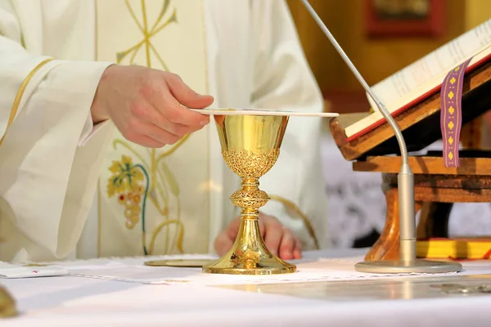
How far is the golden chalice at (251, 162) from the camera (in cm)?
241.9
